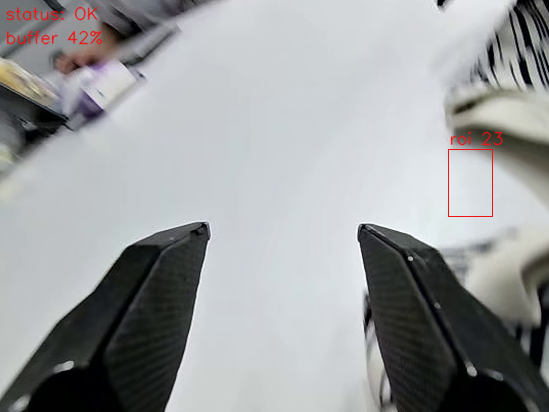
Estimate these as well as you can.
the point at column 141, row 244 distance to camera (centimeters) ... 7.5
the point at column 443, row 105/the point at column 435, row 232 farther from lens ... point at column 443, row 105
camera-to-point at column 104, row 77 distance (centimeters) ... 61.0
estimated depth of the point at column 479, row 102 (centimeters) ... 19.0
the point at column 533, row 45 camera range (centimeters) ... 19.0
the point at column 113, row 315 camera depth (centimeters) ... 5.7
